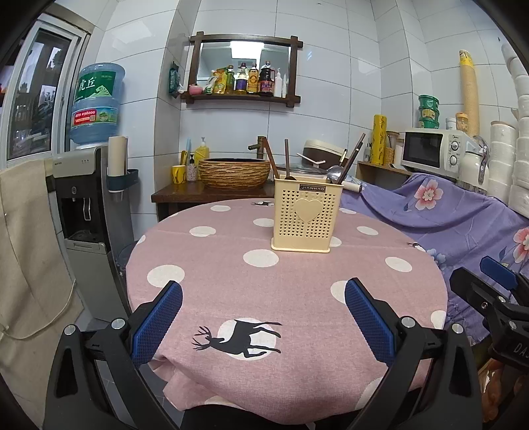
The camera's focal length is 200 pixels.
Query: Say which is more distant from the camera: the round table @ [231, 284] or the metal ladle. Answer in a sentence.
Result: Looking at the round table and the metal ladle, the one further back is the metal ladle.
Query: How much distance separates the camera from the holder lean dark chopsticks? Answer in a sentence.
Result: The distance from the camera to the holder lean dark chopsticks is 38.5 cm.
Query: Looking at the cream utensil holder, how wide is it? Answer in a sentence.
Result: From the image, the width of the cream utensil holder is estimated at 13.0 cm.
